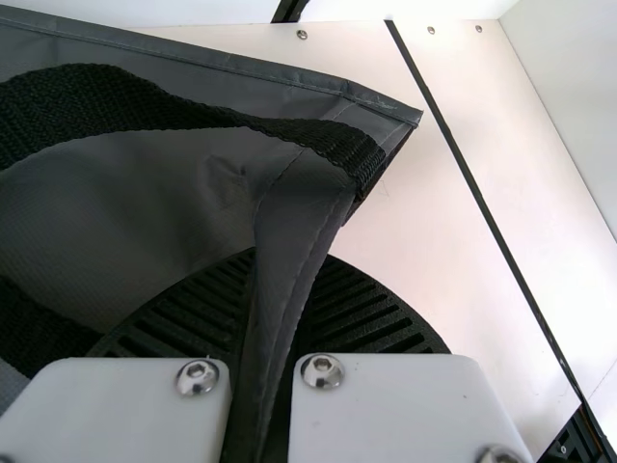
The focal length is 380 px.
In the comparison between pixel x=348, y=17 and pixel x=520, y=85, the closer to the camera is pixel x=348, y=17.
From pixel x=568, y=251 to pixel x=578, y=443 it is 27.0 cm.
The camera is separated from pixel x=578, y=443 by 47.4 cm.
From where the picture was taken, pixel x=568, y=251 is about 58.8 cm away.
